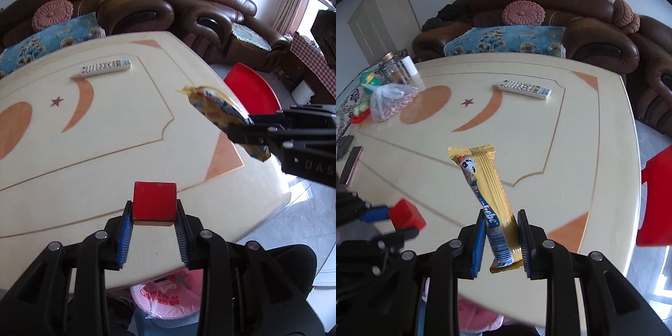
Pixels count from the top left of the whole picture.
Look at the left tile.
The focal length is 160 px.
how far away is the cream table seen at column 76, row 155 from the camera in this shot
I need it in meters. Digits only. 0.253
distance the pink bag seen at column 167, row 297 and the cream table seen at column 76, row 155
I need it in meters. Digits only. 0.543
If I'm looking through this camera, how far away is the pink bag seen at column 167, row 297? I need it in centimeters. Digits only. 42.8
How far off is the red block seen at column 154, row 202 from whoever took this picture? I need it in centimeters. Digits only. 10.3
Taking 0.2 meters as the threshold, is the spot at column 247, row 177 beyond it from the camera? Yep.
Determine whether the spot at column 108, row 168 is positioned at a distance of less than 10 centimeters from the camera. Nope.
